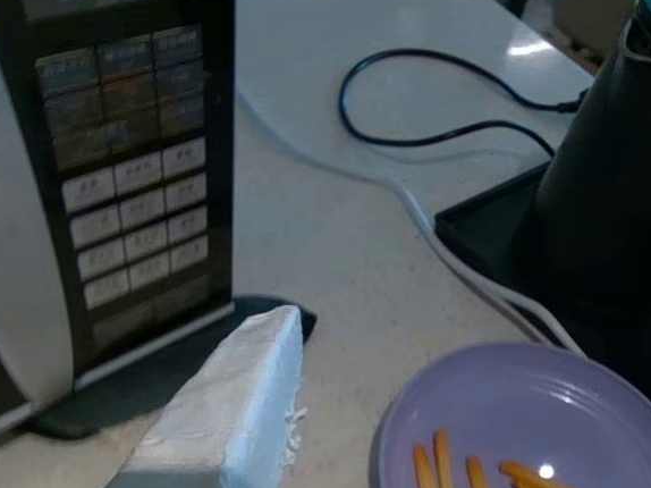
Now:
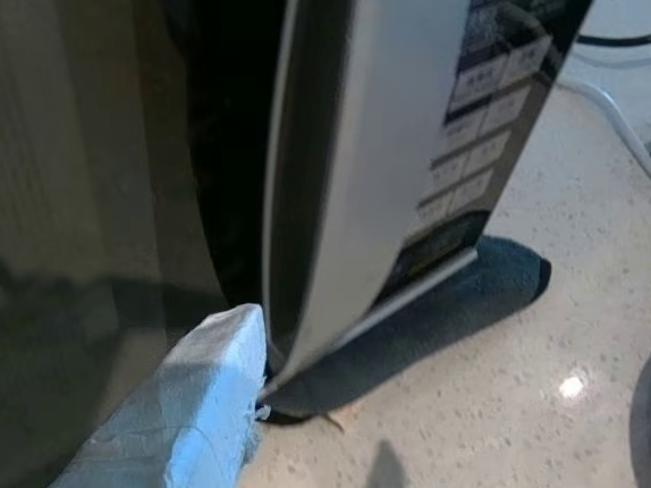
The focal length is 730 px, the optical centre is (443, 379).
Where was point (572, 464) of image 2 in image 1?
[312, 474]
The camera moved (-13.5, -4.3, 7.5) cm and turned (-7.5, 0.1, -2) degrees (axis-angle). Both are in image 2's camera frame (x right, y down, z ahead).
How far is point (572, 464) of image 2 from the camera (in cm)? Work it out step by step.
In image 1: (312, 474)
Lens distortion: small
With the camera's turn undone = (312, 474) rotated by (7.5, -0.1, 2) degrees = (310, 373)
Shift in x = 310 - 572 = -262 px
Pixels from centre = 310 - 443 = -133 px
Depth = (focal length * move right - pixels from centre * move ahead) / shift = (730 * (-13.5) - (-133) * 7.5) / (-262) = (-9855 - (-997.5)) / (-262) = -8857.5 / (-262) = 33.8 cm
